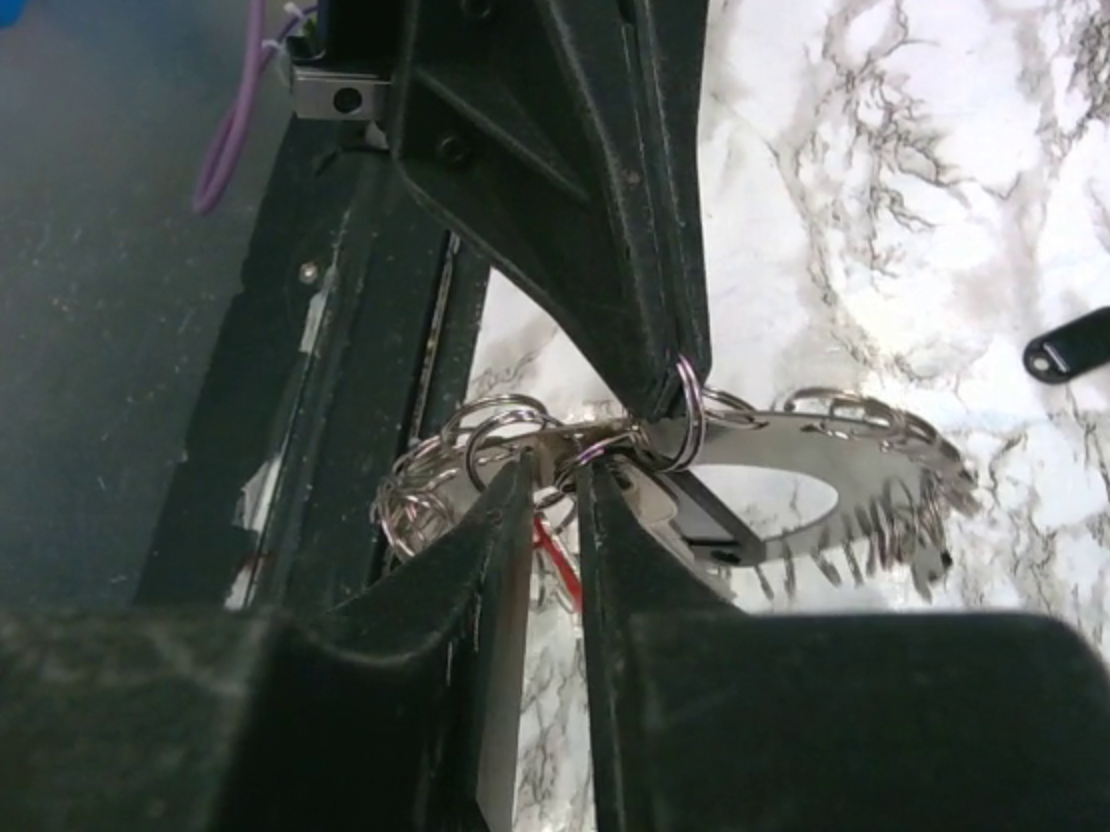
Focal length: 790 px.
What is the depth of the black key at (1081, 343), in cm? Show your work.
True size ≈ 2.1 cm
Edge pixels: (1072, 321), (1093, 368)
Apparent size = √((1093 - 1072)² + (368 - 321)²) = 51 px
Distance from the camera = focal length × true size / apparent size = 790 × 2.1 / 51 = 32.5 cm
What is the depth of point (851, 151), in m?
0.392
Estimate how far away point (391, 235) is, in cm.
43.8
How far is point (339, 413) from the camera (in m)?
0.398
